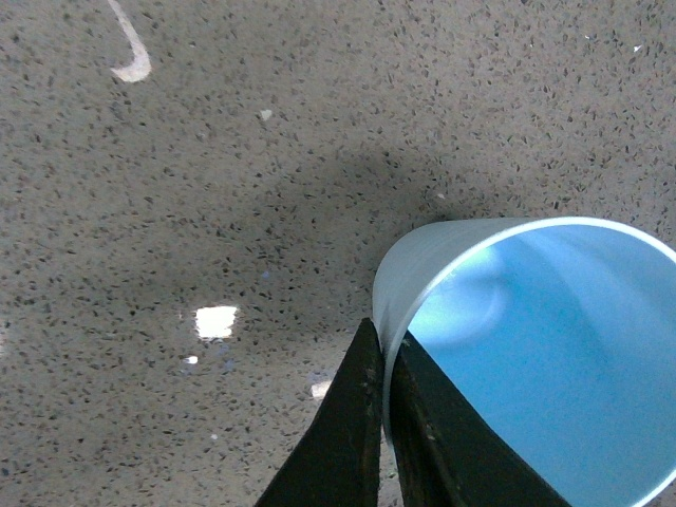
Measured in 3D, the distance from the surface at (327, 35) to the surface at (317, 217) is 0.07 m.
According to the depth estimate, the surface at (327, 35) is 0.16 m from the camera.
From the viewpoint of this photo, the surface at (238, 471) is 0.18 m away.
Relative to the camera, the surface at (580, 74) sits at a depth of 0.18 m.
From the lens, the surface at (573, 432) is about 0.12 m away.
